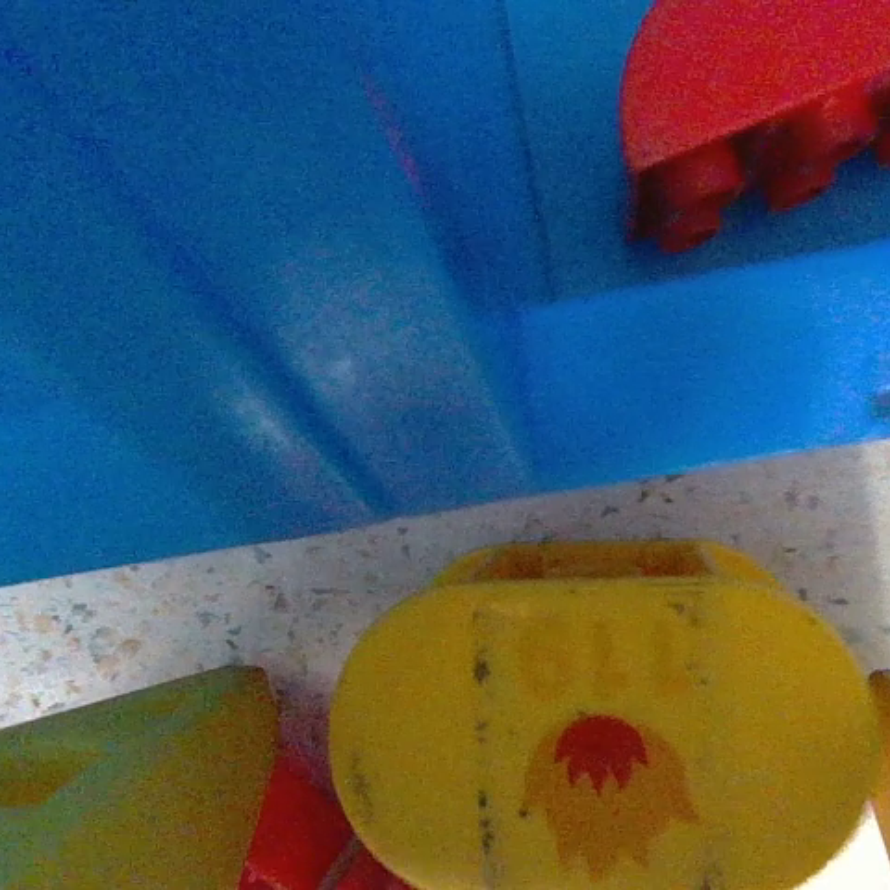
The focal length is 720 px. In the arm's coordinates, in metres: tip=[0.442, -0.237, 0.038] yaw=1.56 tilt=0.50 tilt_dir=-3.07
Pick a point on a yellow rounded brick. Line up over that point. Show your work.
Yellow rounded brick: at (605, 716)
Where the gripper would land: (562, 709)
Offset right in the picture: about 0.006 m
Offset up in the picture: about 0.003 m
Picture right, in the arm's axes = (cos(yaw), sin(yaw)) = (cos(1.56), sin(1.56)) = (0.011, 1.000)
Picture up, in the arm's axes = (-sin(yaw), cos(yaw)) = (-1.000, 0.011)
Move = offset right * picture right + offset up * picture up = 0.006 * (0.011, 1.000) + 0.003 * (-1.000, 0.011) = (-0.003, 0.006) m
New position = tip + move = (0.442, -0.237) + (-0.003, 0.006) = (0.439, -0.231) m
Length of the move = sqrt((-0.003)^2 + 0.006^2) = 0.007 m
Lined up to begin with (within 0.02 m)? 0.007 < 0.02, so yes
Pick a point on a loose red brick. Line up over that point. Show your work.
Loose red brick: at (293, 839)
Where the gripper would land: (562, 709)
Offset right in the picture: about -0.039 m
Offset up in the picture: about -0.023 m
Picture right, in the arm's axes = (cos(yaw), sin(yaw)) = (cos(1.56), sin(1.56)) = (0.011, 1.000)
Picture up, in the arm's axes = (-sin(yaw), cos(yaw)) = (-1.000, 0.011)
Move = offset right * picture right + offset up * picture up = -0.039 * (0.011, 1.000) + (-0.023) * (-1.000, 0.011) = (0.023, -0.039) m
New position = tip + move = (0.442, -0.237) + (0.023, -0.039) = (0.465, -0.276) m
Length of the move = sqrt(0.023^2 + (-0.039)^2) = 0.045 m
Lined up to begin with (within 0.02 m)? 0.045 >= 0.02, so no
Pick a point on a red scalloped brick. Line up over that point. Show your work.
Red scalloped brick: at (831, 93)
Where the gripper would land: (562, 709)
Offset right in the picture: about 0.029 m
Offset up in the picture: about 0.071 m
Picture right, in the arm's axes = (cos(yaw), sin(yaw)) = (cos(1.56), sin(1.56)) = (0.011, 1.000)
Picture up, in the arm's axes = (-sin(yaw), cos(yaw)) = (-1.000, 0.011)
Move = offset right * picture right + offset up * picture up = 0.029 * (0.011, 1.000) + 0.071 * (-1.000, 0.011) = (-0.071, 0.030) m
New position = tip + move = (0.442, -0.237) + (-0.071, 0.030) = (0.371, -0.207) m
Length of the move = sqrt((-0.071)^2 + 0.030^2) = 0.077 m
Lined up to begin with (within 0.02 m)? 0.077 >= 0.02, so no
